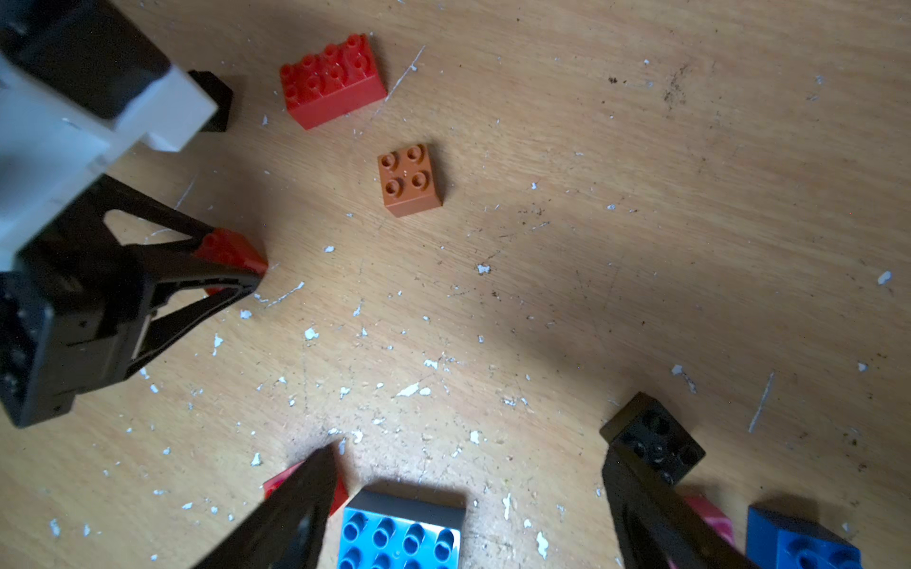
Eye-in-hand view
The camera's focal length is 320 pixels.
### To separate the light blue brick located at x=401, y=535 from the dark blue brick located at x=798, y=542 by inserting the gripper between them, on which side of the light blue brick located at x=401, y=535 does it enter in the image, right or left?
right

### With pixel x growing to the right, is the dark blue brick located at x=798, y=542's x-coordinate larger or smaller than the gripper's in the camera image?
larger

